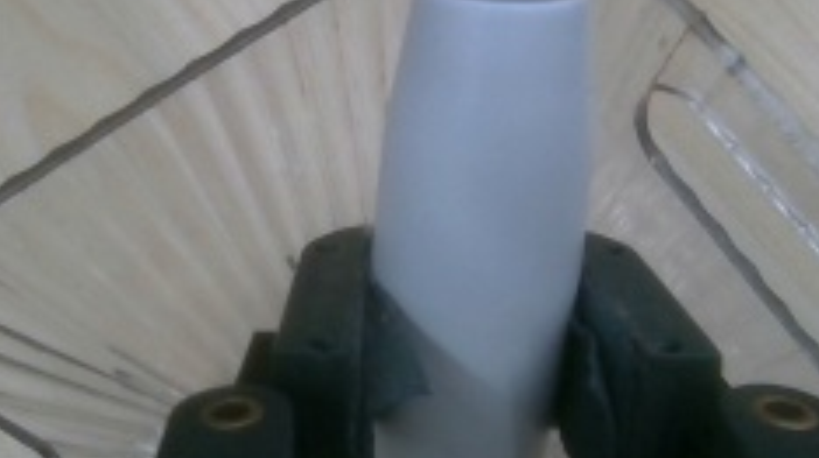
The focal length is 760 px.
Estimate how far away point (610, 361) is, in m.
0.08
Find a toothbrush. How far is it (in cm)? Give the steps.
Position in the image: (481, 194)
Opposite edges: (375, 224), (580, 248)
Size in the image = sqrt((580 - 375)^2 + (248 - 224)^2) = 206 px
Actual size: about 2.4 cm
Distance = focal length * actual size / size in the image = 760 * 2.4 / 206 = 8.9 cm
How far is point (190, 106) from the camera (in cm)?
20.8
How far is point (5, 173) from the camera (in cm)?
20.1
